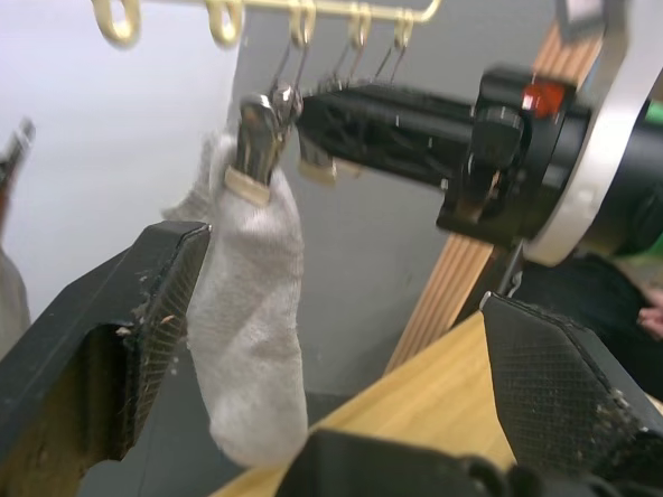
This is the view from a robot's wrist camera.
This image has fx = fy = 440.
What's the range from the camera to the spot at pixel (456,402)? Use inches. The camera is 14.7 in from the spot at pixel (456,402).
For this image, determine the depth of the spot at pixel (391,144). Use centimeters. Roughly 14.8 cm from the viewpoint.
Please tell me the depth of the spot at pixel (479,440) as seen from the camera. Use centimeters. It's roughly 33.6 cm from the lens.
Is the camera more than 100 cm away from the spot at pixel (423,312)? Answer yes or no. no
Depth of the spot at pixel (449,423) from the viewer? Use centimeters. About 35.2 cm from the camera.
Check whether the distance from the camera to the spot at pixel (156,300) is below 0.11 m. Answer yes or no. yes
